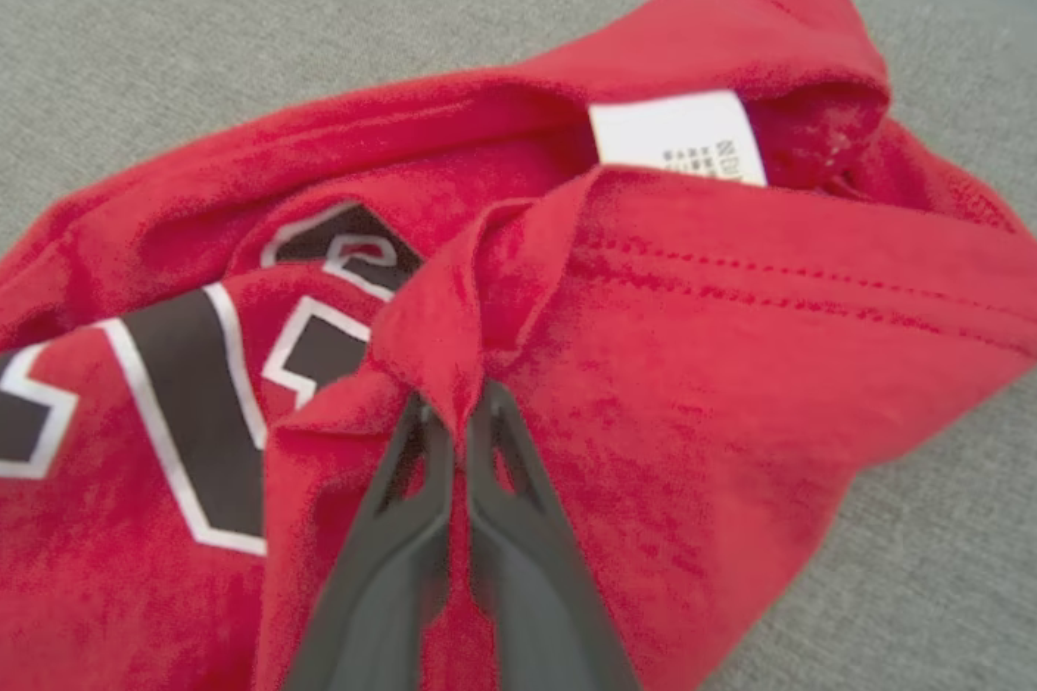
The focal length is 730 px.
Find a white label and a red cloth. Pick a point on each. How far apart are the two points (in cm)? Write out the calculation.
White label: pixel (681, 137), depth ~ 12.0 cm
Red cloth: pixel (741, 305), depth ~ 11.8 cm
Offset in the image plane ~ 2.9 cm
Depth offset = 12.0 - 11.8 = 0.2 cm
Straight-line distance = sqrt(offset in the image plane**2 + depth offset**2) = sqrt(2.9**2 + 0.2**2) = 2.9 cm
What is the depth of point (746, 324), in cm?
11.7
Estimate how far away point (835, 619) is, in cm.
12.4
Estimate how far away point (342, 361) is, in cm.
12.0
